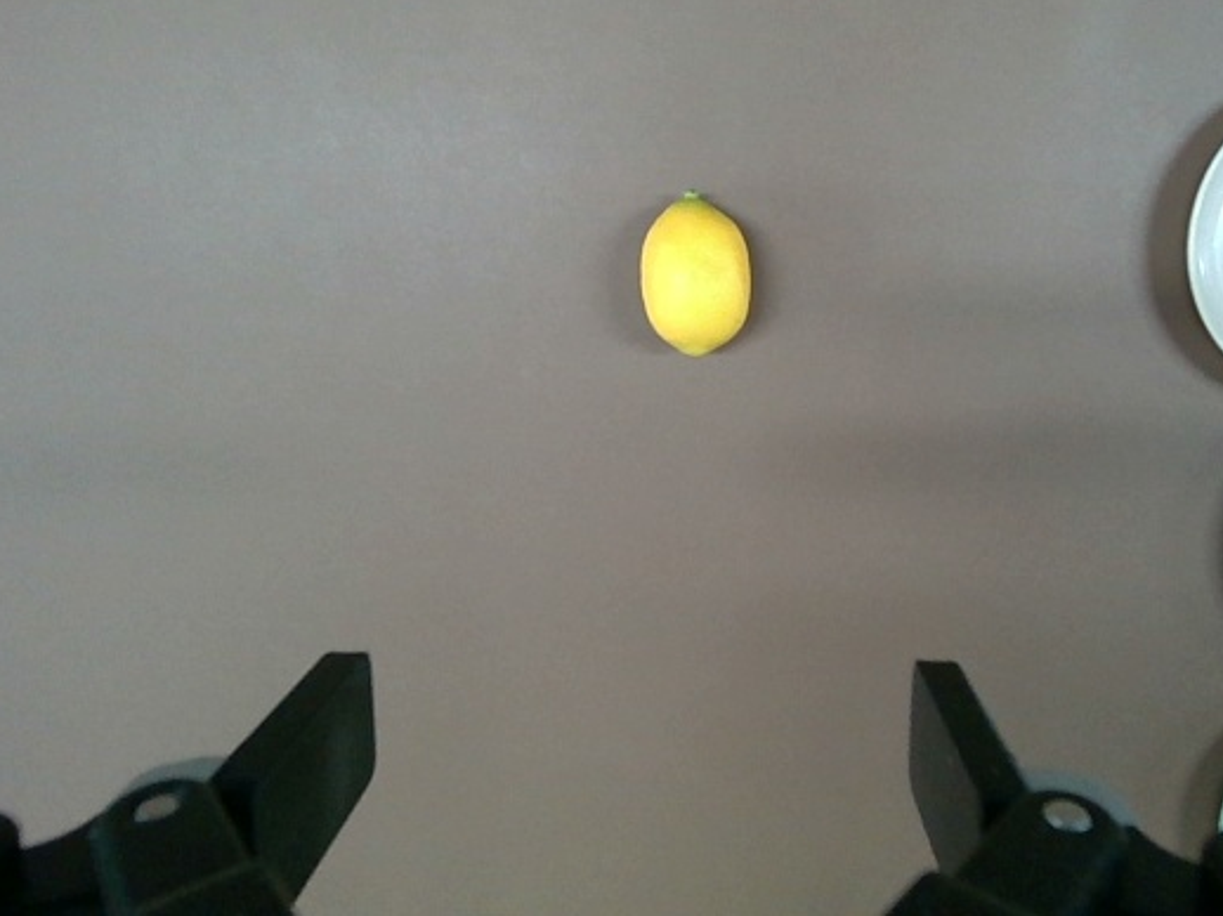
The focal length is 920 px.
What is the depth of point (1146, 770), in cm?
60.5
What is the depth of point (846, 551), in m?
0.583
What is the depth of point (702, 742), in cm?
60.1
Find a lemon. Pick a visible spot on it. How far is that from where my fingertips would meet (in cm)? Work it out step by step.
Where the fingertips would meet: at (644, 705), depth: about 16.4 cm
Lemon: at (697, 265), depth: about 50.1 cm
Ahead = object depth - fingertip depth = 50.1 - 16.4 = 33.7 cm
Right of the fingertips: about 0.8 cm
Down from the fingertips: about -11.4 cm
Distance = sqrt(ahead^2 + right^2 + down^2) = sqrt(33.7^2 + 0.8^2 + (-11.4)^2) = 35.6 cm
